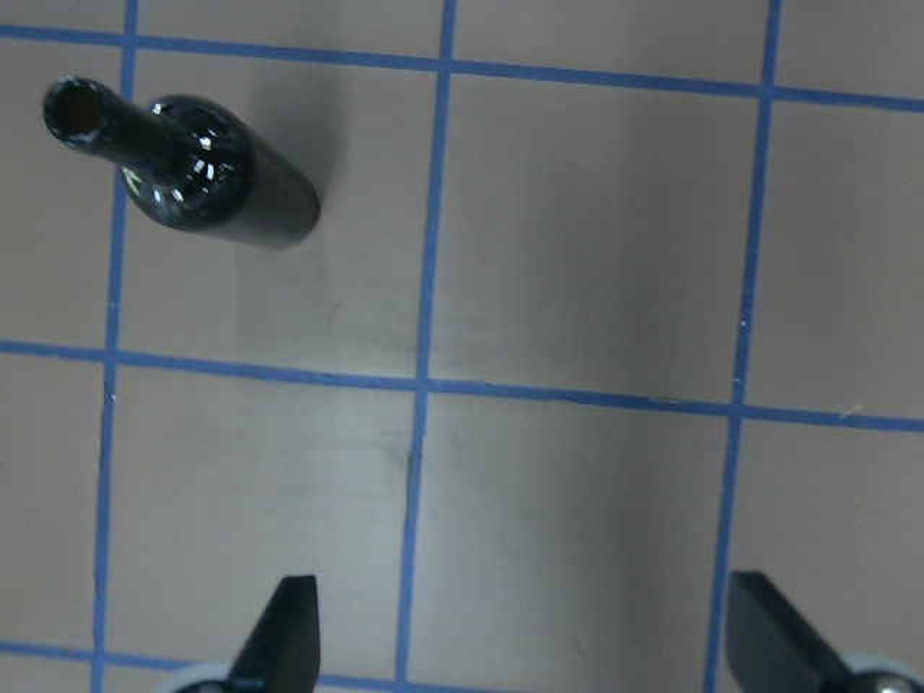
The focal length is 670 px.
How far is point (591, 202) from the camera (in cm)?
50.3
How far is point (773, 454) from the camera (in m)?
0.510
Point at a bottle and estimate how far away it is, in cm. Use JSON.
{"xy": [199, 173], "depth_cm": 33.0}
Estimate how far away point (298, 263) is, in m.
0.509
